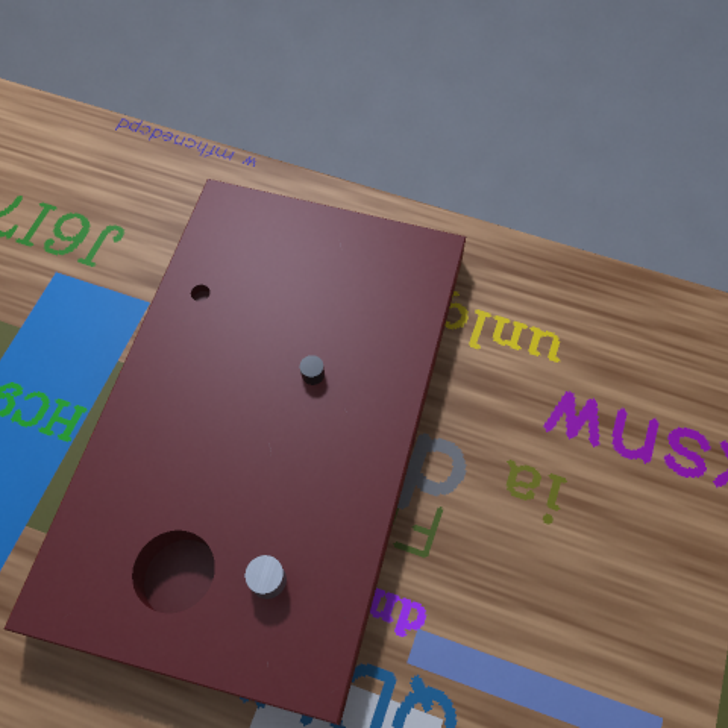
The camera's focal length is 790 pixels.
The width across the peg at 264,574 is 1.1 centimetres.
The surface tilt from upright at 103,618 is 90 deg.
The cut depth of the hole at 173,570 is 1.4 centimetres.
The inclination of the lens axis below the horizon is 65 deg.
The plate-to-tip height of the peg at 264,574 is 1.0 centimetres.
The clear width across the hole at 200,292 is 0.7 centimetres.
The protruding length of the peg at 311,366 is 0.7 centimetres.
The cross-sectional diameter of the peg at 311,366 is 0.8 centimetres.
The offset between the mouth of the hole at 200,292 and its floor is 0.5 centimetres.
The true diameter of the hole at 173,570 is 2.6 centimetres.
